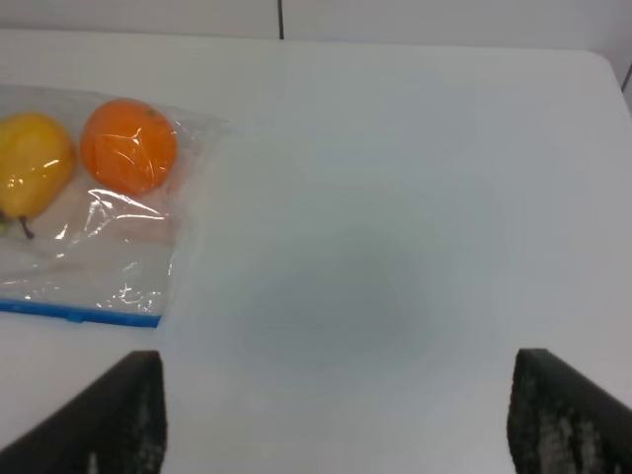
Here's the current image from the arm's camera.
Measured left/right from the fingertips, the blue zipper strip sits 168 millimetres left.
The axial distance from the jaws to the yellow pear is 376 millimetres.
To line the gripper up with the bag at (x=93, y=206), it needs to move 178 millimetres left.
The forward distance from the fingertips along the gripper's axis to the blue zipper strip is 290 millimetres.
Centering the tool tip on the yellow pear calls for a sideways translation of 213 millimetres left.
